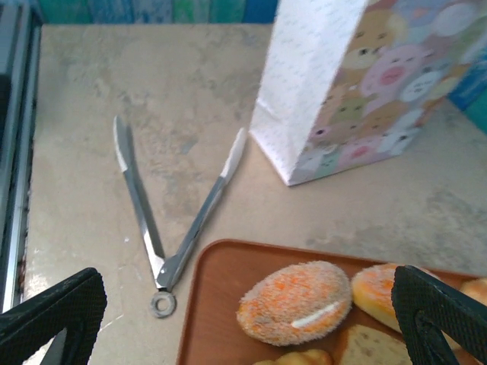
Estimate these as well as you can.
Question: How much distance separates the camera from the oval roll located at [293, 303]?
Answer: around 24.5 centimeters

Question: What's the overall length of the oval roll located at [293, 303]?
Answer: around 10.8 centimeters

